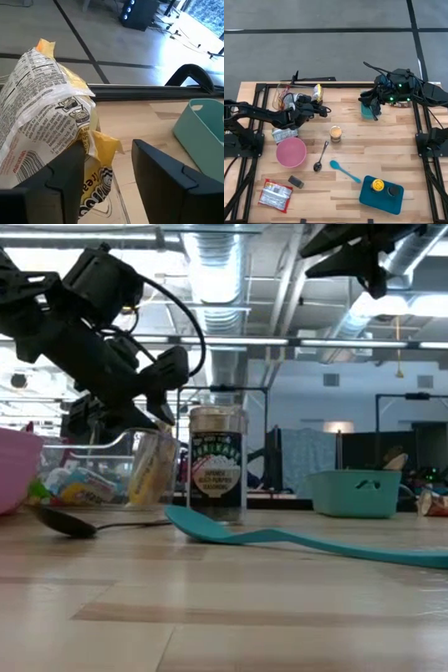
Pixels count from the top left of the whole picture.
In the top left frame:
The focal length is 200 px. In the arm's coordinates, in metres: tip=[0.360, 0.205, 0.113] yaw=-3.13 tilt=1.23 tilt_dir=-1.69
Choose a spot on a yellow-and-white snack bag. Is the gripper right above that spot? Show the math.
Yellow-and-white snack bag: pixel (45, 118)
Where the gripper would land: (111, 148)
Error right in the image ≈ -0.038 m
Error up in the image ≈ 0.002 m
Image right, in the arm's axes = (cos(yaw), sin(yaw)) = (cos(-3.13), sin(-3.13)) = (-1.000, -0.012)
Image up, in the arm's axes = (-sin(yaw), cos(yaw)) = (0.012, -1.000)
Move = error right × image right + error up × image up = -0.038 × (-1.000, -0.012) + 0.002 × (0.012, -1.000) = (0.038, -0.002) m
New position = tip + move = (0.360, 0.205) + (0.038, -0.002) = (0.398, 0.203) m
Length of the move = √(0.038² + (-0.002)²) = 0.038 m
Lined up (within 0.02 m)? 0.038 ≥ 0.02, so no
